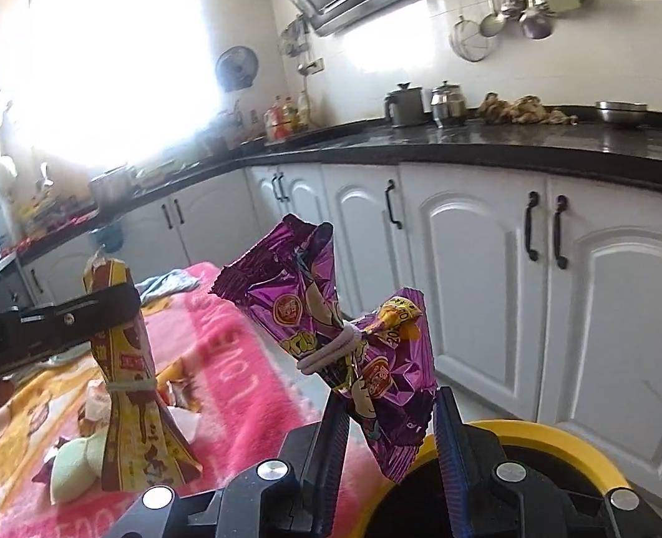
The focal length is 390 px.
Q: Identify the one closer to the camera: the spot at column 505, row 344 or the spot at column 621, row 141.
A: spot at column 621, row 141
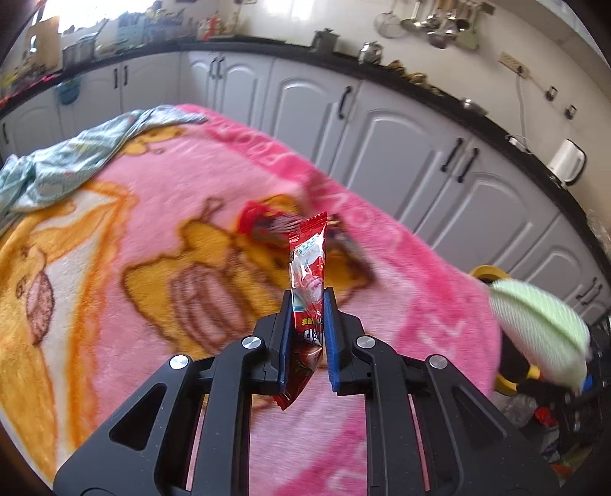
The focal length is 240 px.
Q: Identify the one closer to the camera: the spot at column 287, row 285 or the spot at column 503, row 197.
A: spot at column 287, row 285
